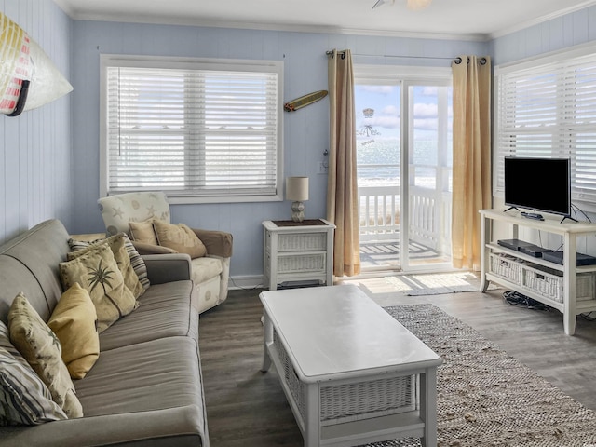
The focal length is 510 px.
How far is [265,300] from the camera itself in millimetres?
2971

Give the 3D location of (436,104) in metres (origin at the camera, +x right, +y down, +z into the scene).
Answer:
(1.48, -1.27, 5.48)

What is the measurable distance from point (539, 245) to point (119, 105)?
161 inches

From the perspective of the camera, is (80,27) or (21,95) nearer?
(21,95)

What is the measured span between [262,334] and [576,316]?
99.4 inches

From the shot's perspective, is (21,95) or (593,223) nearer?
(21,95)

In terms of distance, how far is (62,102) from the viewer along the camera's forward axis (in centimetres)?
420

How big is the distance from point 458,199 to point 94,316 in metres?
4.09

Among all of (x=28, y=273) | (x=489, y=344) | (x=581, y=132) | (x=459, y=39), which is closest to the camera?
(x=28, y=273)

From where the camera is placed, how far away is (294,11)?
14.6ft

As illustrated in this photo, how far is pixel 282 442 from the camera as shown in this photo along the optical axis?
2.32 m

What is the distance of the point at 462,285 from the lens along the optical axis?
5074 millimetres

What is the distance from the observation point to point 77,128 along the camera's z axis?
15.0ft

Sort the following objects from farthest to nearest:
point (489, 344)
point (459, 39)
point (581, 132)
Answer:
1. point (459, 39)
2. point (581, 132)
3. point (489, 344)

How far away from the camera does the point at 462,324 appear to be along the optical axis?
389 centimetres

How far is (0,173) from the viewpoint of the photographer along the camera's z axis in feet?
9.18

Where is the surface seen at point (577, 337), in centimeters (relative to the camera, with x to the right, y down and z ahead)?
(198, 81, 364)

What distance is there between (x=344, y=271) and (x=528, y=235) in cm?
182

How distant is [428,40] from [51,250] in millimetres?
4255

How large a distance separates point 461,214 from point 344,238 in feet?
4.26

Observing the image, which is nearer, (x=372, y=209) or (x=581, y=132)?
(x=581, y=132)

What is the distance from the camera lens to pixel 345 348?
2223 millimetres

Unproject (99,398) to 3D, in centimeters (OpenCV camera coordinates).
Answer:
(-72, 63, 187)
